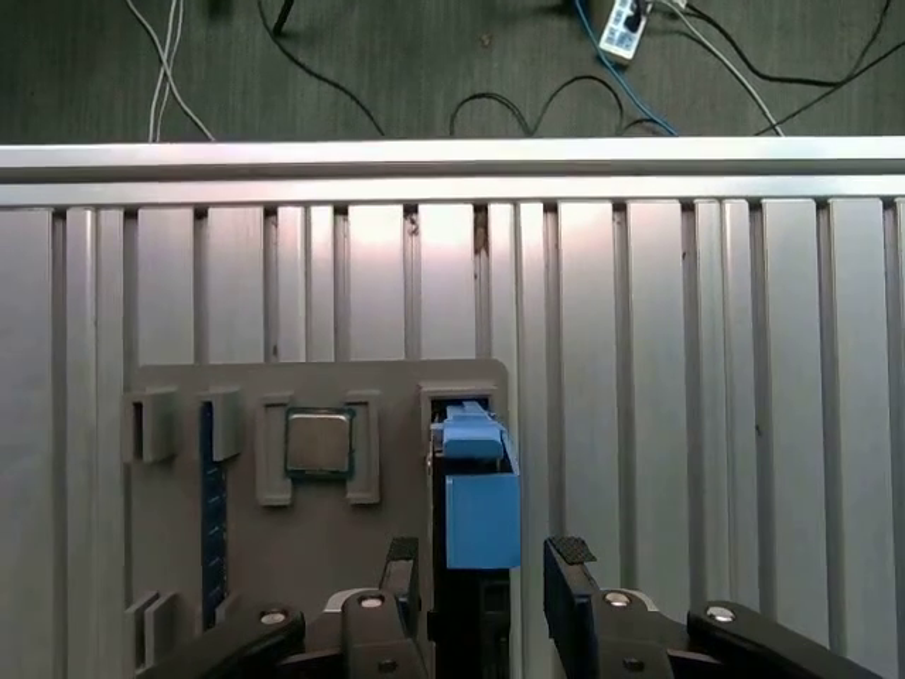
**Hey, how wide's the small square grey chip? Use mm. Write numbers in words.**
Thirty-four millimetres.

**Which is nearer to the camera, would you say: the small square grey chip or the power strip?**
The small square grey chip.

